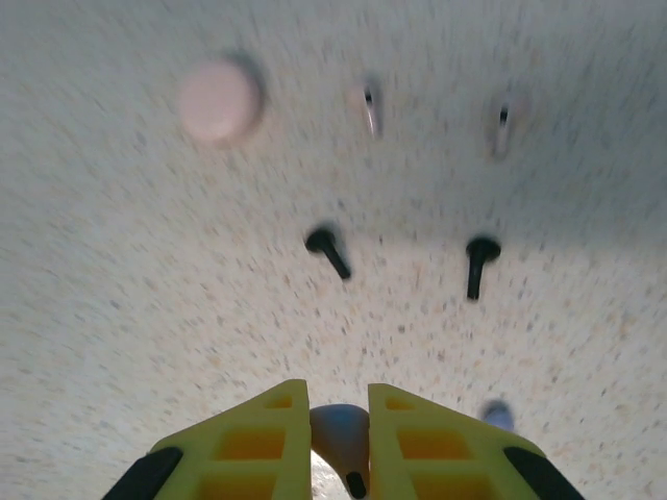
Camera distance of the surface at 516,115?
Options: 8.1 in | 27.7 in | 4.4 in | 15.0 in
8.1 in
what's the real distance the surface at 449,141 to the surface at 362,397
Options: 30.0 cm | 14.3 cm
14.3 cm
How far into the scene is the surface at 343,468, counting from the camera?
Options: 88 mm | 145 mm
88 mm
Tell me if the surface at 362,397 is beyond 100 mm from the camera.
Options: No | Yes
Yes
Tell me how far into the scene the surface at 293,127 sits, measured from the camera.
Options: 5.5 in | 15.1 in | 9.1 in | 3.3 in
9.1 in
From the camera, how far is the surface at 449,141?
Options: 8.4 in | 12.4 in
8.4 in
